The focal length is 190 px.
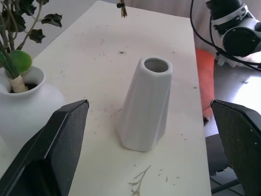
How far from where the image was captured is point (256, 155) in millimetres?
67

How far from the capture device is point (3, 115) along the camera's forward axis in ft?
0.58

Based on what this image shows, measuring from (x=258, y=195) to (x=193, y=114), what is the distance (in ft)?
0.98

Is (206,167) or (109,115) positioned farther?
(109,115)

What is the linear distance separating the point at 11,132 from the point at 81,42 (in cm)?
36.9

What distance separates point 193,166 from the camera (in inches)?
11.06

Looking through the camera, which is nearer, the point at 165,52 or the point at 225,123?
the point at 225,123

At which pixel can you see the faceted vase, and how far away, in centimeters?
[146, 106], 23.1 centimeters

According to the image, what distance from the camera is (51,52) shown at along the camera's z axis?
0.45 metres

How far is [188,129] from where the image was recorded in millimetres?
328

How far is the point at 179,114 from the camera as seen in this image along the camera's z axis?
1.158 ft

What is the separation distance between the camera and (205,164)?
0.28m

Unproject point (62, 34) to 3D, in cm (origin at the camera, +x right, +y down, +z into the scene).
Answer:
(-19.3, -18.1, 52.2)

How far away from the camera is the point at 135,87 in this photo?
8.73 inches

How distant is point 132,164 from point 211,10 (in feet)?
1.09

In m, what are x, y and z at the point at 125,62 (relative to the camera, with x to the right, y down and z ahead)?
(-0.011, -0.087, 0.453)

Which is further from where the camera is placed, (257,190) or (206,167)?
(206,167)

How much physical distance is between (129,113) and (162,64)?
75 millimetres
